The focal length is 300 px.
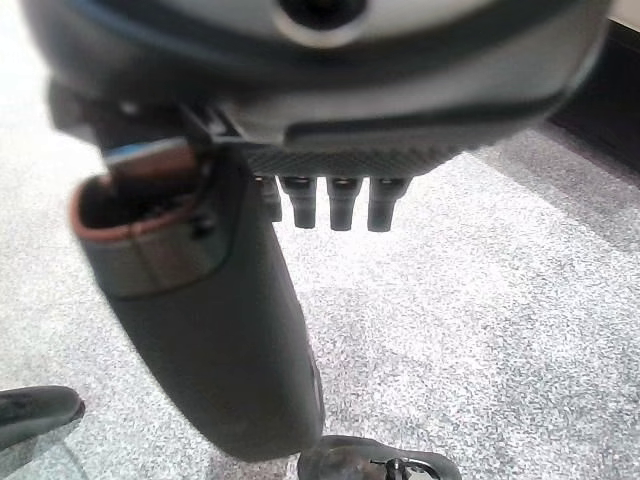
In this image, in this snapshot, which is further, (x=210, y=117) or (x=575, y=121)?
(x=575, y=121)

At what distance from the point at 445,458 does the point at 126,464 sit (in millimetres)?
400

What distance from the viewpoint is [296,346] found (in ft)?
0.263

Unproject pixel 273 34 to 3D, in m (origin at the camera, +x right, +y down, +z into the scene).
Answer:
(-0.007, -0.031, 0.044)

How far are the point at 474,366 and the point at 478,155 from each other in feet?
1.186

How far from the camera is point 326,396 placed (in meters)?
0.400

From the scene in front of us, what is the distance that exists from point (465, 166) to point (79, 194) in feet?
1.909

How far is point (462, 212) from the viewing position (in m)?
0.495

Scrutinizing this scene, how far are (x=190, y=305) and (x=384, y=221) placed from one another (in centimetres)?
15.2

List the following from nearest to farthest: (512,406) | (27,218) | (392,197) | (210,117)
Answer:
(210,117), (392,197), (512,406), (27,218)

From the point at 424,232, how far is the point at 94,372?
1.758 feet

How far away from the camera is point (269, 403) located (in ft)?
0.253

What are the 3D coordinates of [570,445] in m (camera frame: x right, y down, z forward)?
(0.303, 0.236, 0.360)

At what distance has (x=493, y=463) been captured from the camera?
1.177 feet

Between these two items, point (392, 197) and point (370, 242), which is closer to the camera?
point (392, 197)

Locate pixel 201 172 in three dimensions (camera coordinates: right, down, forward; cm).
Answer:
(-2.2, -1.4, 5.6)

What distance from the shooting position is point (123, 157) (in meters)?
0.053

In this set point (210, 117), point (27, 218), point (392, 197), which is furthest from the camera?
point (27, 218)

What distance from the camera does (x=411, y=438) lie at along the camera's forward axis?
1.228 feet

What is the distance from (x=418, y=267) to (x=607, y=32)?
0.403 m

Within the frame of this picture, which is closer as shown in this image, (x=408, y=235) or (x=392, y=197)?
(x=392, y=197)

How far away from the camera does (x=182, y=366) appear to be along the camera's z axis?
0.065 m

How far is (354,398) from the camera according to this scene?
1.298 ft
